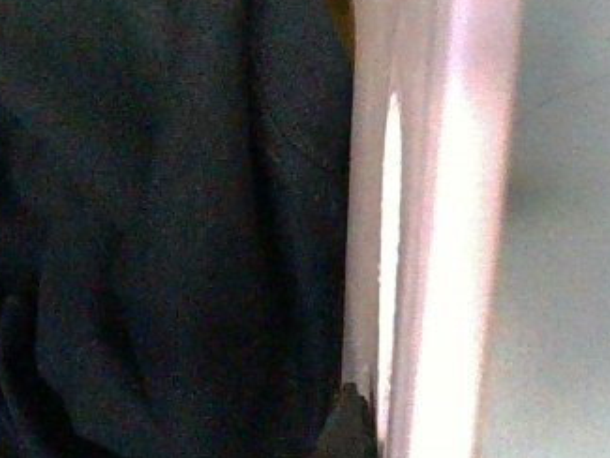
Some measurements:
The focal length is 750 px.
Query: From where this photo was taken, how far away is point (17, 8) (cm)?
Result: The depth is 16.5 cm.
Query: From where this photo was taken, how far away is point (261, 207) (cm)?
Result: The depth is 14.9 cm.
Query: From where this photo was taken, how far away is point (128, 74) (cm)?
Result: The depth is 16.2 cm.
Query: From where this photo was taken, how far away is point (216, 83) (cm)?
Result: The depth is 14.7 cm.
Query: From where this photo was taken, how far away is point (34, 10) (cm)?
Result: The depth is 16.4 cm.
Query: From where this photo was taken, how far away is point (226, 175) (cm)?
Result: The depth is 14.5 cm.
